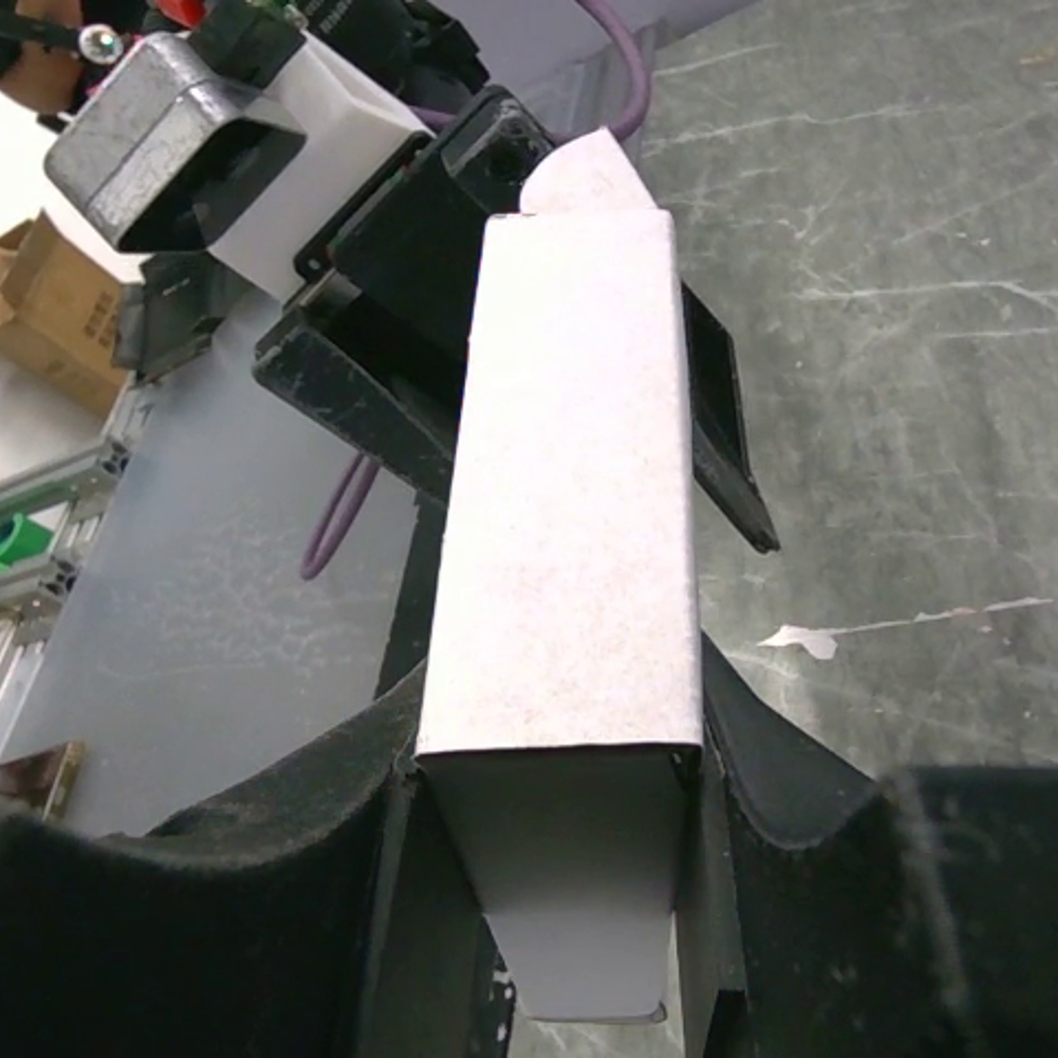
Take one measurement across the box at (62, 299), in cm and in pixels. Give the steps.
True size ≈ 34.1 cm
Edges: (23, 366), (87, 258)
Apparent size = √((87 − 23)² + (366 − 258)²) = 126 px
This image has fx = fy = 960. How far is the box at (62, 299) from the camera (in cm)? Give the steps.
Depth = focal length × true size / apparent size = 960 × 34.1 / 126 = 259.8 cm
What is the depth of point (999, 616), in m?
0.358
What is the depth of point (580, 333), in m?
0.119
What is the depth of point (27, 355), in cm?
248.5
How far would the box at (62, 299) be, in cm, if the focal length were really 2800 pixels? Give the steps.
Depth = focal length × true size / apparent size = 2800 × 34.1 / 126 = 757.8 cm
